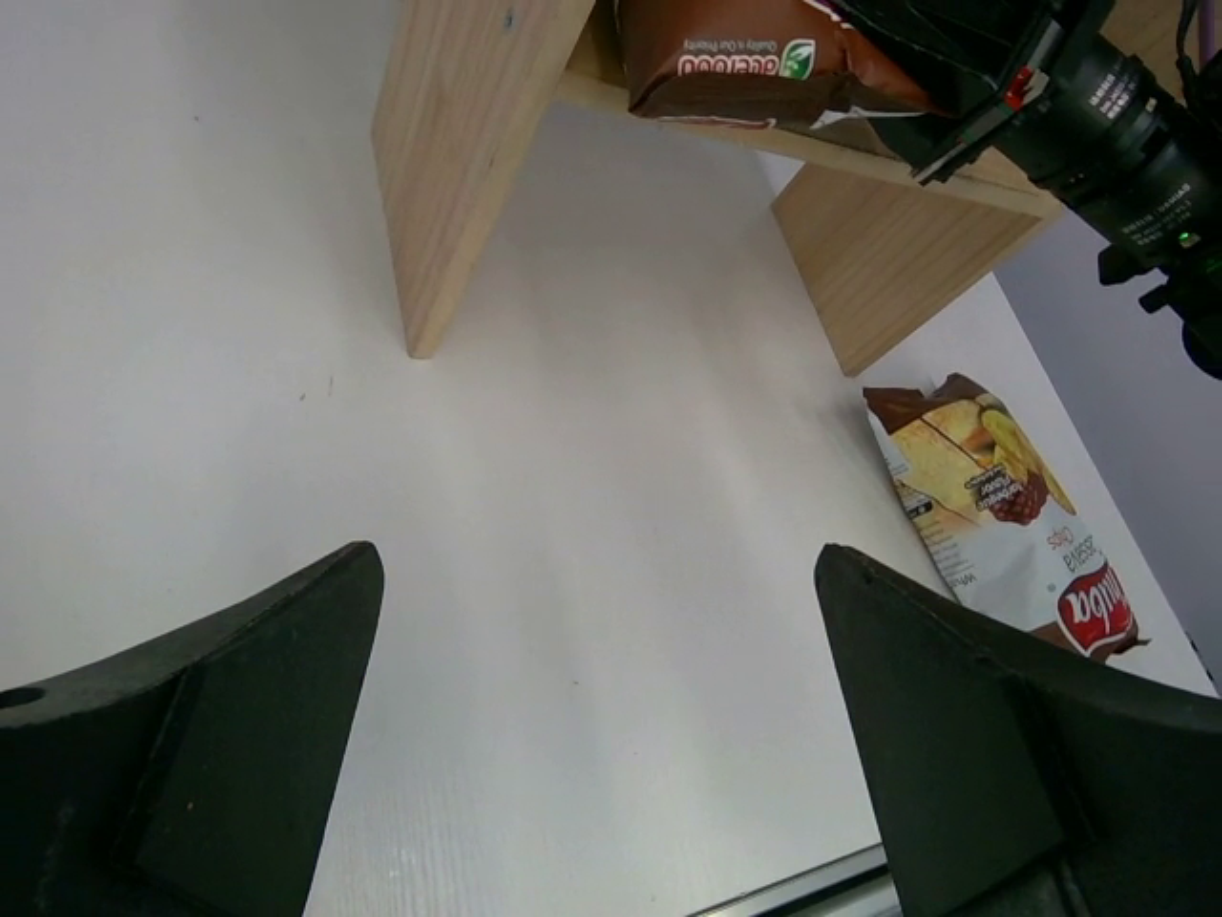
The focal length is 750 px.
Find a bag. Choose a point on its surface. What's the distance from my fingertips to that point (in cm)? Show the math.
Where the fingertips would meet: pixel (604, 562), depth ≈ 14.9 cm
Bag: pixel (1016, 553), depth ≈ 54.3 cm
Forward = object depth - fingertip depth = 54.3 - 14.9 = 39.4 cm
Right of the fingertips ≈ 29.8 cm
Down from the fingertips ≈ 4.5 cm
Total distance = sqrt(forward^2 + right^2 + down^2) = sqrt(39.4^2 + 29.8^2 + 4.5^2) = 49.6 cm
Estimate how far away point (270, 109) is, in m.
0.504
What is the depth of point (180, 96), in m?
0.475
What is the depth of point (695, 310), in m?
0.608
